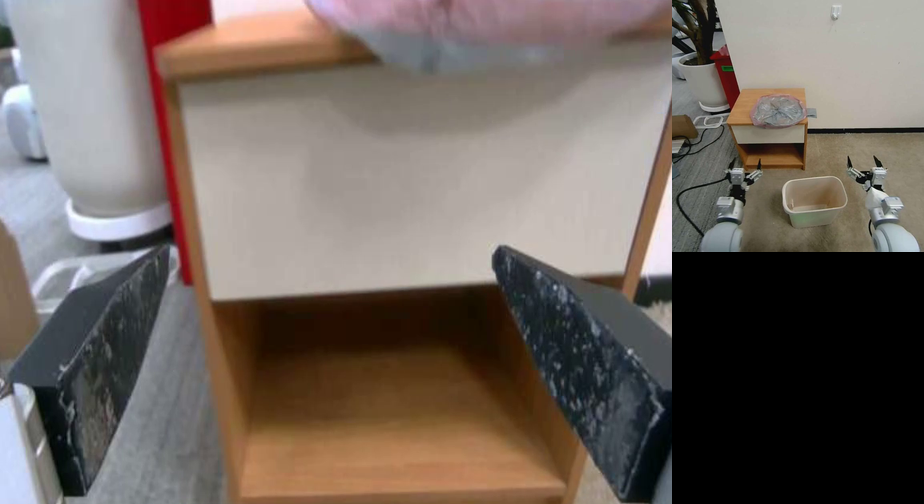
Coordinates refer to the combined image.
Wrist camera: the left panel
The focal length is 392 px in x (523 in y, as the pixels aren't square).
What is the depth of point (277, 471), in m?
0.473
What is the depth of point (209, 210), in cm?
31.3
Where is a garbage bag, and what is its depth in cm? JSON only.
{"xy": [488, 3], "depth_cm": 22.1}
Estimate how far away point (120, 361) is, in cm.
9.4
